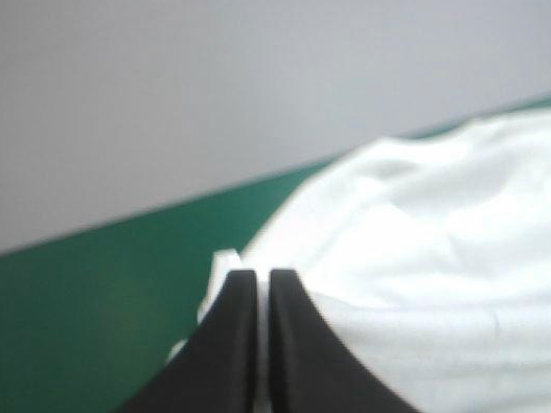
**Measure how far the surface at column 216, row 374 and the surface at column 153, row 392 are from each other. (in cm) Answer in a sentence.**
The straight-line distance between the surface at column 216, row 374 and the surface at column 153, row 392 is 0.9 cm.

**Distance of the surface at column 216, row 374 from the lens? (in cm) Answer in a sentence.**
The distance between the camera and the surface at column 216, row 374 comes out to 7.8 cm.

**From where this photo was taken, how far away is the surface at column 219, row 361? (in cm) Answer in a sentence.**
The range from the camera to the surface at column 219, row 361 is 8.2 cm.

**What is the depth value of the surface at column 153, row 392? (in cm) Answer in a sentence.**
The depth at the surface at column 153, row 392 is 7.6 cm.

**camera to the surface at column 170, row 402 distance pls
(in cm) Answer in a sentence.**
Along the camera's viewing axis, the surface at column 170, row 402 is 7.1 cm out.

